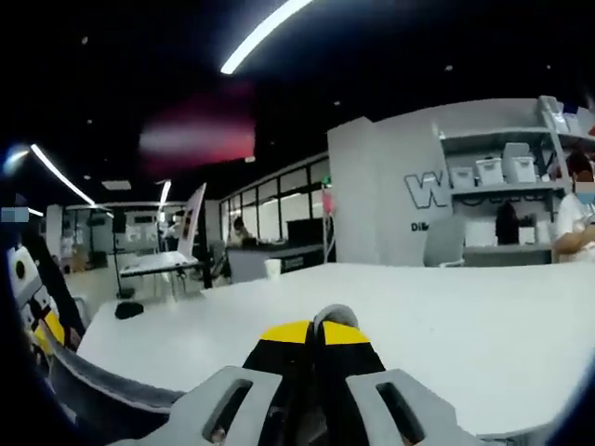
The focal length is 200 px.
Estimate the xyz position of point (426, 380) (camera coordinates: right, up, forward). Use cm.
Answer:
(10.1, -12.7, 10.7)

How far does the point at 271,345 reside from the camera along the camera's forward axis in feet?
0.255

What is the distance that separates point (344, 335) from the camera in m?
0.089

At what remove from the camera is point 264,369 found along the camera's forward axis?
0.060 meters

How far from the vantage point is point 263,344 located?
7.7cm

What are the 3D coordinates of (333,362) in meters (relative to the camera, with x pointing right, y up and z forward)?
(0.011, -0.056, 0.069)

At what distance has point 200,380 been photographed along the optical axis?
4.86 inches

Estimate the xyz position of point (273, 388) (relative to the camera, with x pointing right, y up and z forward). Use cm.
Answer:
(-1.1, -5.0, 4.7)

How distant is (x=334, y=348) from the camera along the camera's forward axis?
0.260ft

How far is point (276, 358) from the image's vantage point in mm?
68

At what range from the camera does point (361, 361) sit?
0.220 feet

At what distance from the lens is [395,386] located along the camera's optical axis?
0.146 feet
